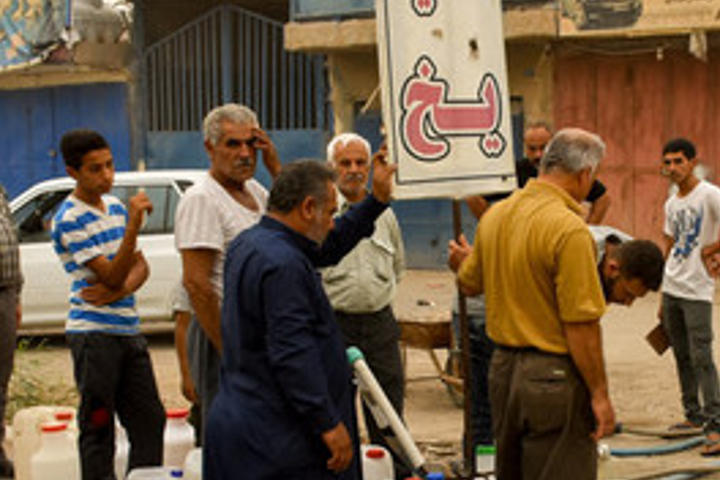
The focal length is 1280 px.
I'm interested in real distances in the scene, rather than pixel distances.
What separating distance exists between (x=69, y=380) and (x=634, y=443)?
4.84m

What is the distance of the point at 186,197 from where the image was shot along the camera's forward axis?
214 inches

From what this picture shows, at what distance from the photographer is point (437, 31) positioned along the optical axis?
4.87 meters

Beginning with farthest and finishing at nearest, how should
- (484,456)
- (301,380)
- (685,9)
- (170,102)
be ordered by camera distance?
(170,102)
(685,9)
(484,456)
(301,380)

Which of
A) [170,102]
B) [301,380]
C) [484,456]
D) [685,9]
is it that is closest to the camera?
[301,380]

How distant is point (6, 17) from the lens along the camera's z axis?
71.9ft

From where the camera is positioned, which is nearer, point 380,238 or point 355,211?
point 355,211

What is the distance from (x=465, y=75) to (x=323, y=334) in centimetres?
123

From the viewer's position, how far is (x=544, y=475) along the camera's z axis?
422 centimetres

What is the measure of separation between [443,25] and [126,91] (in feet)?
54.7

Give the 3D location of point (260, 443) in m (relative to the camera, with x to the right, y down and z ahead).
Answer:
(-0.32, 0.67, 4.25)

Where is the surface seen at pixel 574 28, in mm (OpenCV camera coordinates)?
(2709, -2683, 16151)

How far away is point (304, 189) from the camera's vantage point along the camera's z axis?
14.2ft

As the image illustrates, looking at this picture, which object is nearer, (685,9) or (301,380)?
(301,380)

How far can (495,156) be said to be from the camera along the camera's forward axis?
4.92 m

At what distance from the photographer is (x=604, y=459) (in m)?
6.80

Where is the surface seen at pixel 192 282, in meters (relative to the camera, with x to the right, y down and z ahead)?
(-0.67, 0.17, 5.36)

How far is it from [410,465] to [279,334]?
1.66m

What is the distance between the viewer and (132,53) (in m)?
20.9

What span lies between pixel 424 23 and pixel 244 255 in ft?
3.96

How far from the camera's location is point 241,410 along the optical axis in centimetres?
430

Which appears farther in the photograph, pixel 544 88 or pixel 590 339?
pixel 544 88

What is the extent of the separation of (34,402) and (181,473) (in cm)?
322
